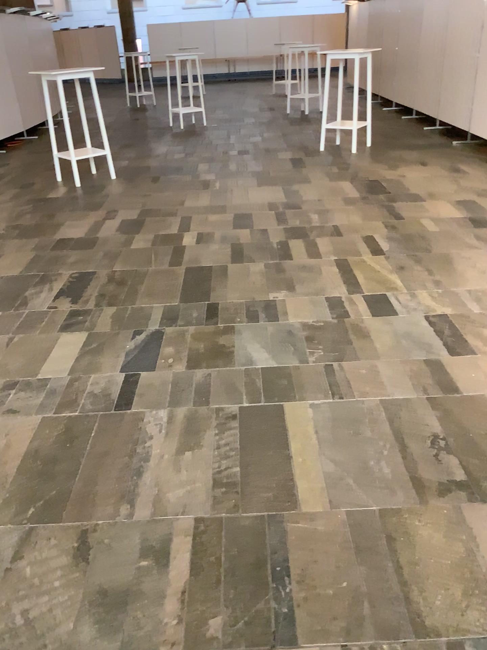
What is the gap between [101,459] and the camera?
2.10m

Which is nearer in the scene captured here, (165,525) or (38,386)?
(165,525)

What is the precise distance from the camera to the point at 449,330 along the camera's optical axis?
9.32ft

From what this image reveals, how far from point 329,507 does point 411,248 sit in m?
2.55

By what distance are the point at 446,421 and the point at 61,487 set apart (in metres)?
1.52

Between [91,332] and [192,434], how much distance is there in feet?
3.65

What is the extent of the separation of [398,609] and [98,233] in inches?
149

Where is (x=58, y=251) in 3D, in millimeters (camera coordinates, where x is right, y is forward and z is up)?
(-1454, 4250, 525)

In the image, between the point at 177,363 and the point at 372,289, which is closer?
the point at 177,363

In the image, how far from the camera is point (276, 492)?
1.90m

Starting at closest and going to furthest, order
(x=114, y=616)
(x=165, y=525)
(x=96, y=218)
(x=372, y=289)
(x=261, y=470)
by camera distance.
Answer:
(x=114, y=616) → (x=165, y=525) → (x=261, y=470) → (x=372, y=289) → (x=96, y=218)

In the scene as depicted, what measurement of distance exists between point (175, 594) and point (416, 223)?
359 cm

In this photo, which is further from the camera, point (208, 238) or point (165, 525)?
point (208, 238)

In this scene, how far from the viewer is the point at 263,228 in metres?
4.44

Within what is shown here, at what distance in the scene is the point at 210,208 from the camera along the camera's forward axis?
16.4 ft

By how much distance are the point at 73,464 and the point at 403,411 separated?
1355mm

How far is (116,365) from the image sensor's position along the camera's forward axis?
2.70 metres

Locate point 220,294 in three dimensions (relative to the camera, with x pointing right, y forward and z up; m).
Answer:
(-0.14, 3.38, 0.15)

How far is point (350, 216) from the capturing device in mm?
4625

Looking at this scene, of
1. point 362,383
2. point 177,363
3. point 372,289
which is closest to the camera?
point 362,383

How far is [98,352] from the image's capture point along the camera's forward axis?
9.25 feet

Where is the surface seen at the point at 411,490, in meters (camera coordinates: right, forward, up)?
(0.59, 1.88, -0.60)

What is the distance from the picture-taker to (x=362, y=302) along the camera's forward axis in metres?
3.19
